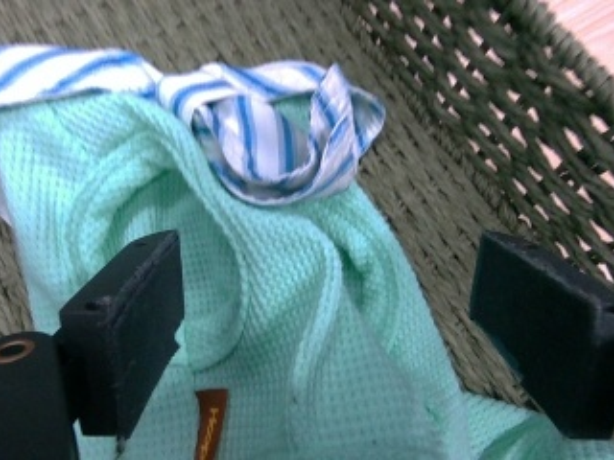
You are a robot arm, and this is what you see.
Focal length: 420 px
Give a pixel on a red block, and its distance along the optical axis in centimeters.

I can't see the red block here.

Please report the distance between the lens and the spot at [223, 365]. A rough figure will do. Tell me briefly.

13 cm or so.

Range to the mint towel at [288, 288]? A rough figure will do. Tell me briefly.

12 cm.

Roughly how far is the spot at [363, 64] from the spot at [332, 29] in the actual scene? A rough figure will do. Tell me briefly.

approx 2 cm

